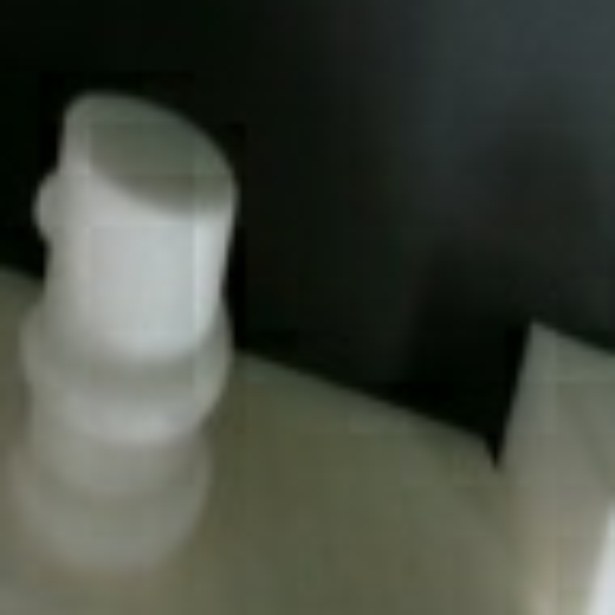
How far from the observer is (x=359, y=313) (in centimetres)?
15.3

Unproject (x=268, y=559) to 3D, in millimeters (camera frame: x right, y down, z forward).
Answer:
(-5, 17, 124)

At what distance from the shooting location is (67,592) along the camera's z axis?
0.355 feet

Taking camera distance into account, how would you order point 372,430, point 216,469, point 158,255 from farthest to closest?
point 372,430 > point 216,469 > point 158,255

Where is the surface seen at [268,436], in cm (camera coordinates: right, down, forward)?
(-0.5, 1.0, 14.1)

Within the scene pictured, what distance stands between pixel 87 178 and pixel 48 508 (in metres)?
0.022

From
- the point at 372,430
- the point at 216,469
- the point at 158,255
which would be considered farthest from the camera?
the point at 372,430

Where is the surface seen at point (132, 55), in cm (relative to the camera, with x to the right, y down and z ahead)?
(-2.4, -2.0, 13.8)

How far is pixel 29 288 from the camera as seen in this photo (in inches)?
5.60

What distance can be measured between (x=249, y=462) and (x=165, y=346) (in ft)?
0.095

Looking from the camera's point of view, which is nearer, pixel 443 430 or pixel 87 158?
pixel 87 158

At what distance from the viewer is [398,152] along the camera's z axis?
0.485ft

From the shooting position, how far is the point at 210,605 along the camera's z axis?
115 mm

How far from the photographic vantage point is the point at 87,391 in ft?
0.352

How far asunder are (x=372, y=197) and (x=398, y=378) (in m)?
0.017

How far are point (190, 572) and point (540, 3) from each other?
0.068 m

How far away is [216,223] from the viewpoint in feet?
0.355

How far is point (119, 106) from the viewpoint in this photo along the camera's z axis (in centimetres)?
11.4

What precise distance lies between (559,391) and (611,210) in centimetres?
1.8

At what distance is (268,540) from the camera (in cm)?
12.6

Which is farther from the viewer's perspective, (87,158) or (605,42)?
(605,42)

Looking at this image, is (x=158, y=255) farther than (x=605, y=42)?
No
